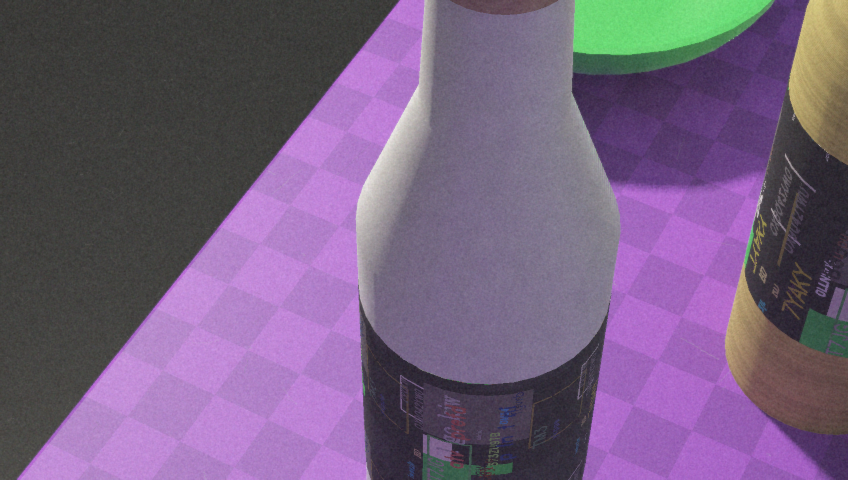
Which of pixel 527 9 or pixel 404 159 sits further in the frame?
pixel 404 159

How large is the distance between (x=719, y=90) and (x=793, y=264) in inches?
5.95

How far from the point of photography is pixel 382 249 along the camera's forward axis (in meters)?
0.36

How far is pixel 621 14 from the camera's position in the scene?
61.2cm

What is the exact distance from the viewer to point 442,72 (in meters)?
0.32

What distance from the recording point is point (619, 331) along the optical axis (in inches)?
20.66

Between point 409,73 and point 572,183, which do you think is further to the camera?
point 409,73

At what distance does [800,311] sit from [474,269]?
0.15 metres

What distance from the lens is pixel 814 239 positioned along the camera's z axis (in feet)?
1.45

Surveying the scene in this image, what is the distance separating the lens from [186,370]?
51.4 cm

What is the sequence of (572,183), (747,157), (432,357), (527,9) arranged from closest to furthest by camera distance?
(527,9)
(572,183)
(432,357)
(747,157)

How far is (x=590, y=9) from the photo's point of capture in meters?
0.61

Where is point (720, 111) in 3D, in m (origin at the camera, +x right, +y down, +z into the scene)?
(0.105, -0.046, 0.586)

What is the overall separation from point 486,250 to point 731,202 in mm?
233

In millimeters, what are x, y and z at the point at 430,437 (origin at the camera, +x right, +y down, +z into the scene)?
(2, 47, 395)

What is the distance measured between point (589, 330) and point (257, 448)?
0.15 meters

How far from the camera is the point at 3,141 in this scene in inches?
73.10

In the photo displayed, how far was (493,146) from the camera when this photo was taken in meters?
0.33

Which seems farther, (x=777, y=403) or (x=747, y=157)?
(x=747, y=157)

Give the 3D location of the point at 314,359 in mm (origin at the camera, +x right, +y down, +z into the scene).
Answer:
(-34, 37, 517)

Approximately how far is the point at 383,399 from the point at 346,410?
10.8 centimetres

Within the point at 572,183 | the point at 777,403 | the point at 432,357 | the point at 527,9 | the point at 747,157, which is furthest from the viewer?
the point at 747,157

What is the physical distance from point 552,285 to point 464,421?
4.9cm
